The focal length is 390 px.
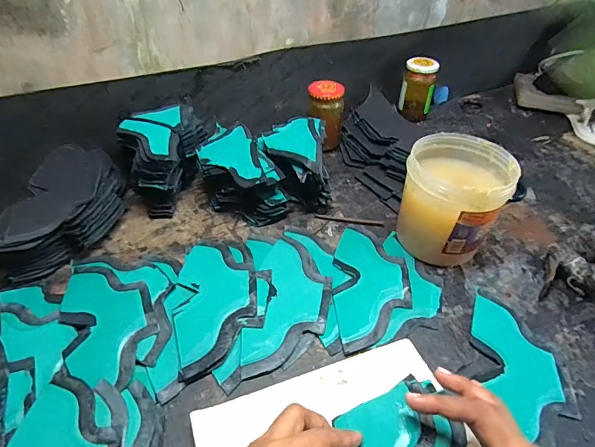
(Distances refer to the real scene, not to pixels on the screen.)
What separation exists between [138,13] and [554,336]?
653 millimetres

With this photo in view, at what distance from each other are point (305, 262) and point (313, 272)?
21 millimetres

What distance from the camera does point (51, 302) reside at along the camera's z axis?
1.458ft

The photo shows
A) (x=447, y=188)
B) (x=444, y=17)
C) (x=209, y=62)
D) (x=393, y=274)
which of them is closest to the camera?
(x=447, y=188)

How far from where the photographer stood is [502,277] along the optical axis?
49.5 centimetres

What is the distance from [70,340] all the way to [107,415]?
10.4 centimetres

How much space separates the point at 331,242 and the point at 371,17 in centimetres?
43.4

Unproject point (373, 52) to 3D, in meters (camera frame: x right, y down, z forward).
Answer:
(0.145, -0.323, 0.742)

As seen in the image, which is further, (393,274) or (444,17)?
(444,17)

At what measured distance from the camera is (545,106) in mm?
836

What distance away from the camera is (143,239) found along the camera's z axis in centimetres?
53.3

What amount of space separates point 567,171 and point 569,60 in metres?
0.39

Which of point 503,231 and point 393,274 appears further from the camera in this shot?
point 503,231

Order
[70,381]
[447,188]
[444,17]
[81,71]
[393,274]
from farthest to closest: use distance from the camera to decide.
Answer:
[444,17], [81,71], [393,274], [447,188], [70,381]

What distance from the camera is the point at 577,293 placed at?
1.544 feet

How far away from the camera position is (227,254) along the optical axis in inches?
19.81

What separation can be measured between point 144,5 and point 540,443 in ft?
2.20

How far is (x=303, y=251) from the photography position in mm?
513

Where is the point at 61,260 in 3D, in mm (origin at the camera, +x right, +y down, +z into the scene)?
(-293, 46, 488)

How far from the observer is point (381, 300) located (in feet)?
1.49

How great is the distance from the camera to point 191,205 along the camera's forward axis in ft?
1.94

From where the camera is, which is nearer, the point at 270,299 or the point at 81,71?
the point at 270,299

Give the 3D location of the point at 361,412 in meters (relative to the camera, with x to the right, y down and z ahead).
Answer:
(0.052, 0.156, 0.324)
